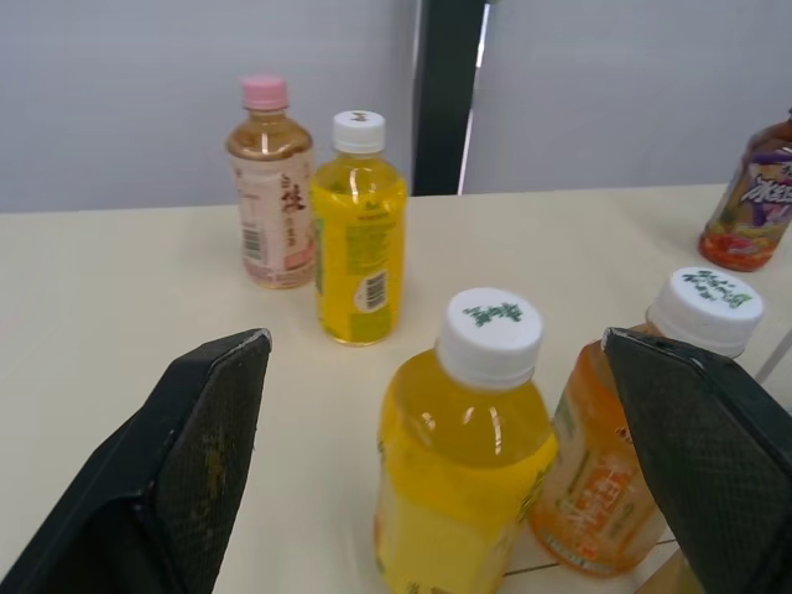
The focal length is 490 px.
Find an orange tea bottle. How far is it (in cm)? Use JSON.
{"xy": [595, 516], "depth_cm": 20.4}
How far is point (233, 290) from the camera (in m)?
0.396
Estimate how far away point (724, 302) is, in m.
0.156
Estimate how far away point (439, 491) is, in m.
0.156
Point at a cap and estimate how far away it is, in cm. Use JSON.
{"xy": [490, 333], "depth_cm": 14.0}
